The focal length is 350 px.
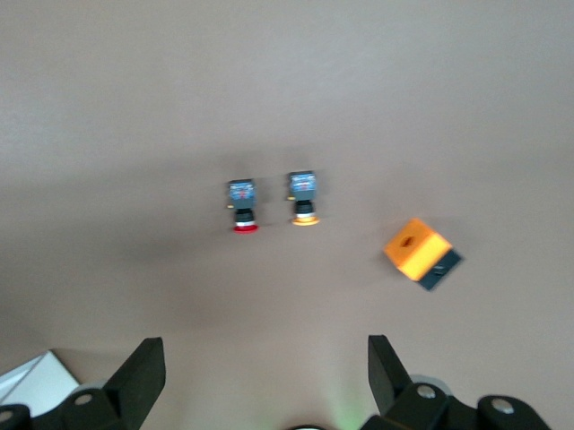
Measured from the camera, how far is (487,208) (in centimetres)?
55.2

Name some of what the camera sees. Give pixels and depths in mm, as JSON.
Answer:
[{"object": "red button", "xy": [241, 205], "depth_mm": 501}]

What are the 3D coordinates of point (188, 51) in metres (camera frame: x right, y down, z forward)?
(-0.134, -0.221, 0.461)

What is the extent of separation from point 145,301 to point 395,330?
1.413 feet

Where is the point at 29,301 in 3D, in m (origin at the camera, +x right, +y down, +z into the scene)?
(-0.420, 0.138, 0.556)

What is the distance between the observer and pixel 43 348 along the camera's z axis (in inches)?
22.92

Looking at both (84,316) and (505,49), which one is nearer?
(505,49)

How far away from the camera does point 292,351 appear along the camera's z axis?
61.5 centimetres

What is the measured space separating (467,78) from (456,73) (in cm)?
1.8

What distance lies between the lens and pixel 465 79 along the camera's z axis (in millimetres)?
490

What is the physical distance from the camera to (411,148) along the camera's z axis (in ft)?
1.70

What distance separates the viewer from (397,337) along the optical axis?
24.36 inches

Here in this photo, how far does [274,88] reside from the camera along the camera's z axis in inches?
18.94

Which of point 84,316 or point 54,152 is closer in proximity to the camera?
point 54,152

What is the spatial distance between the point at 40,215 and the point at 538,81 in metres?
0.76

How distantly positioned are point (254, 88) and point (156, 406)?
0.58 m

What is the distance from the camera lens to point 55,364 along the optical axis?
1.888 feet
